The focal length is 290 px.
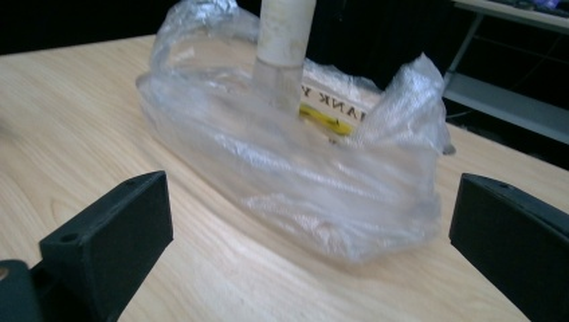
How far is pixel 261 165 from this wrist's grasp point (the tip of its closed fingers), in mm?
123

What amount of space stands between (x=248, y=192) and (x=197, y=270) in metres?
0.070

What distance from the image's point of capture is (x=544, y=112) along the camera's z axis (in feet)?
4.960

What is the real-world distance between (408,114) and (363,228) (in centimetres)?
8.8

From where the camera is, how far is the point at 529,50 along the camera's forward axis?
1.440 metres

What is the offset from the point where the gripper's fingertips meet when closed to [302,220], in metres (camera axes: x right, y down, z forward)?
(0.005, 0.039, 0.110)

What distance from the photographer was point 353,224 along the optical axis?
218 mm

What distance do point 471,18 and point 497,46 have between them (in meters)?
0.216

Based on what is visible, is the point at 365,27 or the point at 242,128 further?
the point at 365,27

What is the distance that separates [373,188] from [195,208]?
0.485 ft

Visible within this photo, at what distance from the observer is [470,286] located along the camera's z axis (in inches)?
9.10

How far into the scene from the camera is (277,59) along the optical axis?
0.254 m

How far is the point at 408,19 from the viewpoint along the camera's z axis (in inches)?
70.38

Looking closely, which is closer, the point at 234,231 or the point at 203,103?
the point at 234,231

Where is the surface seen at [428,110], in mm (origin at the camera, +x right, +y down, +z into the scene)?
(93, -32, 187)

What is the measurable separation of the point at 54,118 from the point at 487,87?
6.282ft

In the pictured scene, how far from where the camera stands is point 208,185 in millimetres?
274

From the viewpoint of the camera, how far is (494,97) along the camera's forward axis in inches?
62.86

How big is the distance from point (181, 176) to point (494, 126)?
2128mm

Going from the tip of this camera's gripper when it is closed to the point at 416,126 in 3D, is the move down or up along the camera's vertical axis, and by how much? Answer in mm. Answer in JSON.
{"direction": "up", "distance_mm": 28}

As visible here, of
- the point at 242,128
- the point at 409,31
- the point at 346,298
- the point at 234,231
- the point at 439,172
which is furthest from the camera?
the point at 409,31

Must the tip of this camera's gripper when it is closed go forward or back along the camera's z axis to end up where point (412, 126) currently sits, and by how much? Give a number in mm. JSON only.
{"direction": "forward", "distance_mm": 71}

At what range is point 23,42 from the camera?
0.945m

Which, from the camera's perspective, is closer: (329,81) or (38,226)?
(38,226)

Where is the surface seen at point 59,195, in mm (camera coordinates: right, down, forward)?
(-185, 28, 238)

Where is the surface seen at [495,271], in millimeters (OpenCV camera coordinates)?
(55, 29, 76)

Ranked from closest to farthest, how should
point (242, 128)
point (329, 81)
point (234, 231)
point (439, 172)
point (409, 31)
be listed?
point (234, 231) → point (242, 128) → point (439, 172) → point (329, 81) → point (409, 31)
